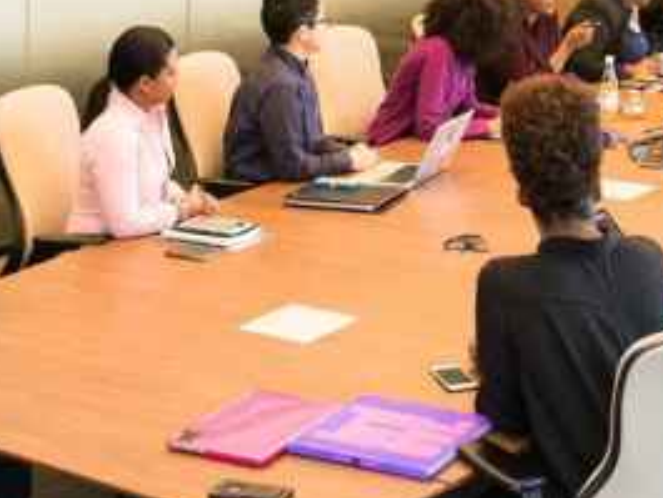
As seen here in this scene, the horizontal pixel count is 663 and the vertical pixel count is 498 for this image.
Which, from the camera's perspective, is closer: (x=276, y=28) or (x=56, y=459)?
(x=56, y=459)

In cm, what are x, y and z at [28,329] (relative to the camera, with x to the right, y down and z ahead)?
(-65, 17, 417)

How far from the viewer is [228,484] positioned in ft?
10.8

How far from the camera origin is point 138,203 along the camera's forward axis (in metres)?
4.98

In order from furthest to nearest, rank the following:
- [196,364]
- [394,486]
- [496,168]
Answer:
[496,168] > [196,364] > [394,486]

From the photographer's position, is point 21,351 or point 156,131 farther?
point 156,131

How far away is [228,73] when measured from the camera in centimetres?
632

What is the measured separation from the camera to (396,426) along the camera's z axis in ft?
11.5

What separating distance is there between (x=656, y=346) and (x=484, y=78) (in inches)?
154

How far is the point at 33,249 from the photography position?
5.20m

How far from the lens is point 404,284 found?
4508 mm

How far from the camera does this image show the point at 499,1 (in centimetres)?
625

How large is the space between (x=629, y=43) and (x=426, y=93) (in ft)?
5.37

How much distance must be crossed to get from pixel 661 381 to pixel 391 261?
1.77m

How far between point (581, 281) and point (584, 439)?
0.28 metres

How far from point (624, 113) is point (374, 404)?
3347 mm

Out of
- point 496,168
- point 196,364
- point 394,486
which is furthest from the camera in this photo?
point 496,168

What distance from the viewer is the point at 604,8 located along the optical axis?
24.4 ft

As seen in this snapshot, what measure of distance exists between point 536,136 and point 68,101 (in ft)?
7.94

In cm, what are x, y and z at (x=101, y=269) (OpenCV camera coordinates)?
(-55, 5, 465)

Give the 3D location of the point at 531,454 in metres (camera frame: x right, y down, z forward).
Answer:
(0.36, 0.37, 3.42)

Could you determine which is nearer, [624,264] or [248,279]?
[624,264]

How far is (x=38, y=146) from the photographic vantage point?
17.9ft
